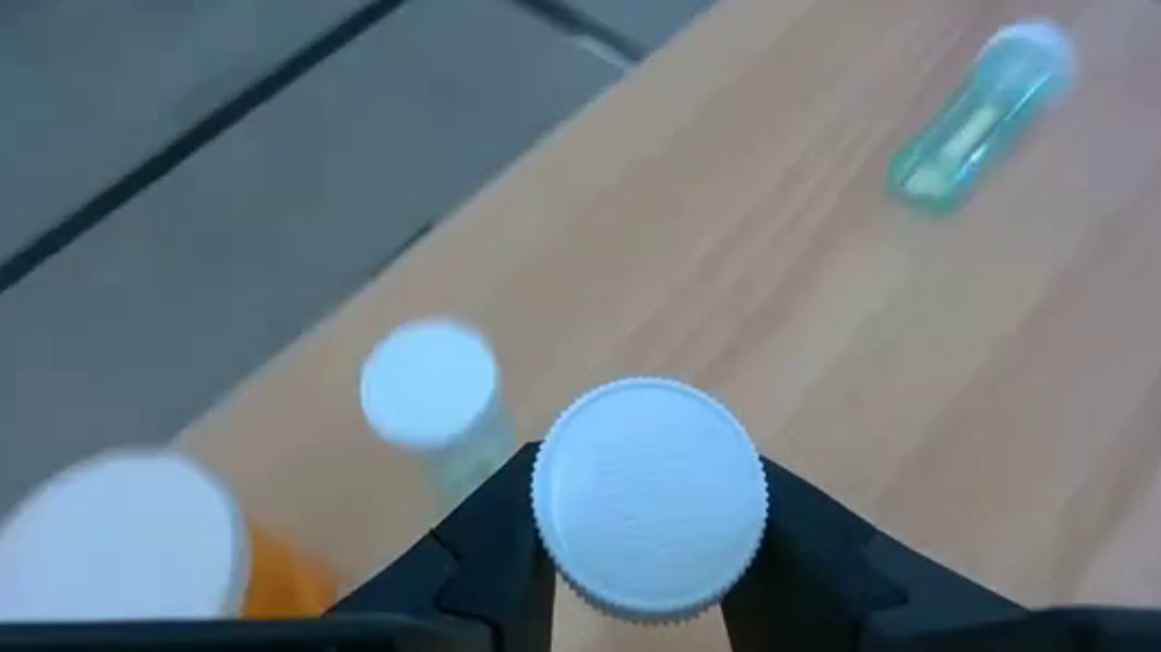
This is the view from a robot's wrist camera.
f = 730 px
Rebuilding this photo as paper cutout layers, should the white bottle cap at (x=429, y=367) be placed in front of the pale teal-green medicine bottle at (x=1014, y=85)?
A: no
B: yes
B
Discarding the one that sits higher in the picture, which of the white bottle cap at (x=429, y=367) or the pale teal-green medicine bottle at (x=1014, y=85) is kept?
A: the pale teal-green medicine bottle
B: the white bottle cap
B
Which side of the pale teal-green medicine bottle at (x=1014, y=85), left or right, should a spoon go if it must sit between the pale teal-green medicine bottle at (x=1014, y=85) and the white bottle cap at (x=429, y=367) in the picture?
A: left
B: right
A
Suppose a toss meant for the white bottle cap at (x=429, y=367) hit the pale teal-green medicine bottle at (x=1014, y=85) instead. Did it go wide to the left or right of the target, as seen by the camera?
A: right
B: left
A
